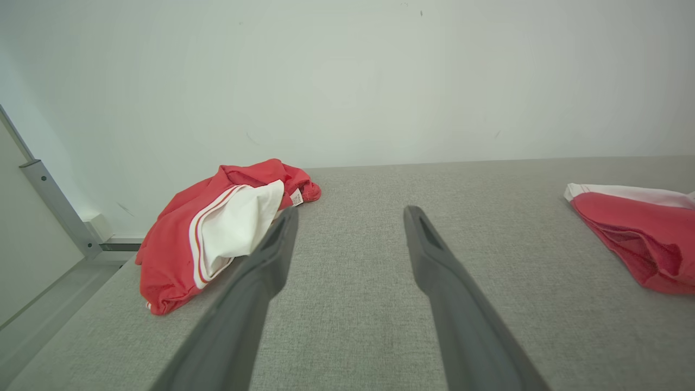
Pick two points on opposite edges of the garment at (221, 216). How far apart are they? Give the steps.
True size ≈ 23.9 cm
Endpoints: (140, 280), (287, 165)
Size in the image = √((287 - 140)² + (280 - 165)²) = 187 px
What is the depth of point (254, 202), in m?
0.288
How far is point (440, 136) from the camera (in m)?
0.609
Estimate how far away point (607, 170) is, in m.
0.386
